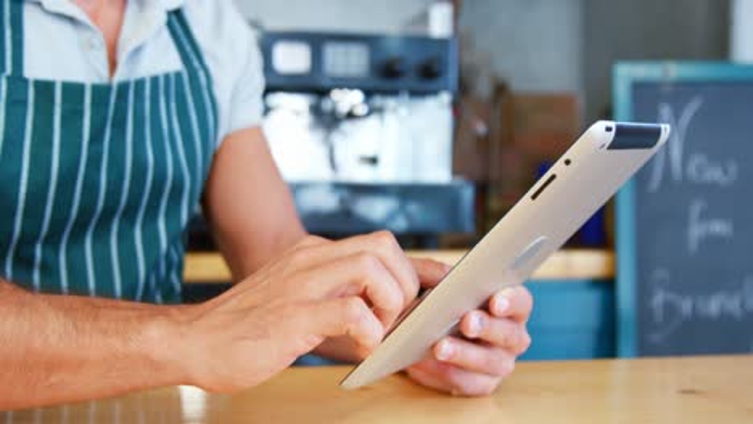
the white tablet observed depth: 80.1 cm
pixel (73, 344) range from camera: 75.5 cm
pixel (13, 18) observed depth: 98.3 cm
